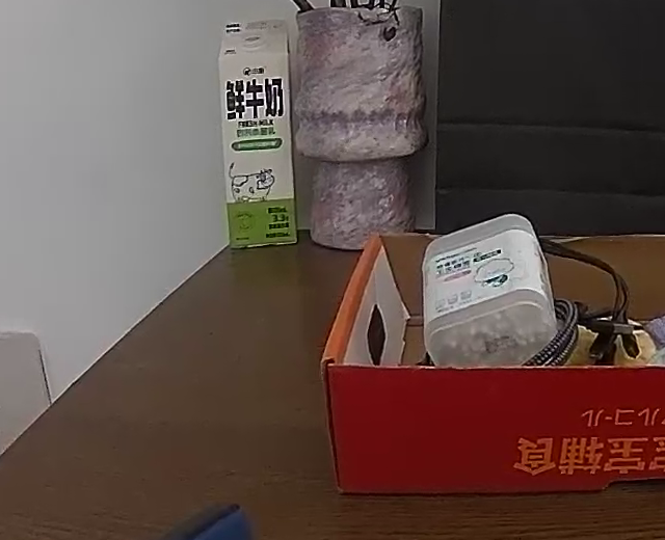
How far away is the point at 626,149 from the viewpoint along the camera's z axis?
2.236 ft

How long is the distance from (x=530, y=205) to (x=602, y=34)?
17.6 cm

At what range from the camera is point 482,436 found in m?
0.345

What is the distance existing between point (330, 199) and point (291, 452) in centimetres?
40.2

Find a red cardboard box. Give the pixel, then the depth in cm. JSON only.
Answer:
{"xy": [641, 430], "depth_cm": 33.2}

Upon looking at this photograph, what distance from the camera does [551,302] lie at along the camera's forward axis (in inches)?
14.71

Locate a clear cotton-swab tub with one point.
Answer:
(484,292)

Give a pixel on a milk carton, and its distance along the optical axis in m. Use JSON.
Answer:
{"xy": [260, 132], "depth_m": 0.779}

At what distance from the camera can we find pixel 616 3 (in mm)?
651

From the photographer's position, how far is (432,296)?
39.2cm

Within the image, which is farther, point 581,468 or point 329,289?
point 329,289

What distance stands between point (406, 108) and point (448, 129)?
0.047 m

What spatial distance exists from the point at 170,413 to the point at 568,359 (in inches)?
9.60

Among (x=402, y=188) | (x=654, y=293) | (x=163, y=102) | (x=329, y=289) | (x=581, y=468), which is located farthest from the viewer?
(x=163, y=102)

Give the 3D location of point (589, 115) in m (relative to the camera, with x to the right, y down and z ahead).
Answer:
(0.234, -0.146, 0.684)

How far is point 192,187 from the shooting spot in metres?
0.915

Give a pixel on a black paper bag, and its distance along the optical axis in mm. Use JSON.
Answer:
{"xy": [573, 79], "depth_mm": 680}

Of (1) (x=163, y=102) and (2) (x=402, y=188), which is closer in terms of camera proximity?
(2) (x=402, y=188)

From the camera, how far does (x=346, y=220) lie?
0.776 meters

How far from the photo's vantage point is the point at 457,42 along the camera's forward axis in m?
0.697

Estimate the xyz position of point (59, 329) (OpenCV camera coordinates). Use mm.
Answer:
(-378, 76, 1021)
